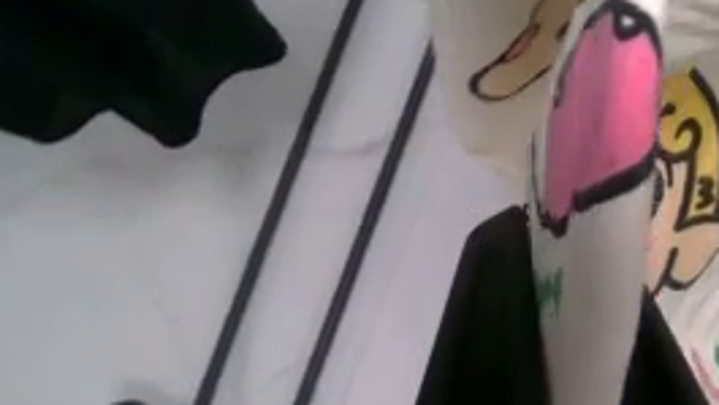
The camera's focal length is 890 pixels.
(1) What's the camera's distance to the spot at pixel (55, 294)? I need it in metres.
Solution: about 1.346 metres
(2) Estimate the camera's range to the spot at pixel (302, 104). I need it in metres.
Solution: about 1.268 metres
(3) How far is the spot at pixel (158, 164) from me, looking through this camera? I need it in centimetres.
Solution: about 133.1 centimetres
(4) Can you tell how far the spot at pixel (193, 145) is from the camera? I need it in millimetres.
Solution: about 1316 millimetres
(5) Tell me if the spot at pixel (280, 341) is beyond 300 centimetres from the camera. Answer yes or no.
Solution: no
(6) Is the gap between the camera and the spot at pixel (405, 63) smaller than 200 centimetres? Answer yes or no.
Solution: yes
